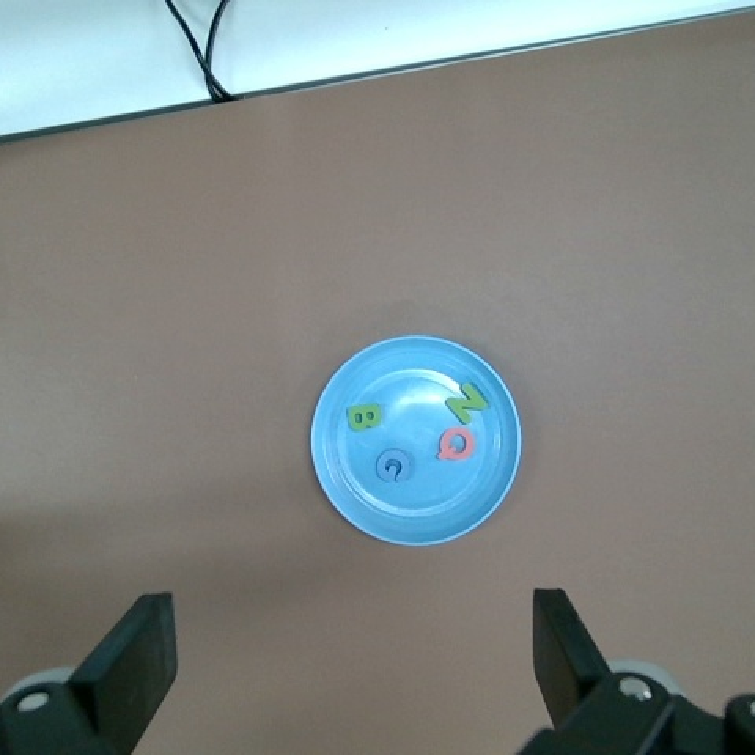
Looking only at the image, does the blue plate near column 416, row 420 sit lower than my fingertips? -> No.
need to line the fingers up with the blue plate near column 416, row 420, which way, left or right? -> I'm going with right.
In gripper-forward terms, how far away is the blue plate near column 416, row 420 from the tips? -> 431 mm or so.
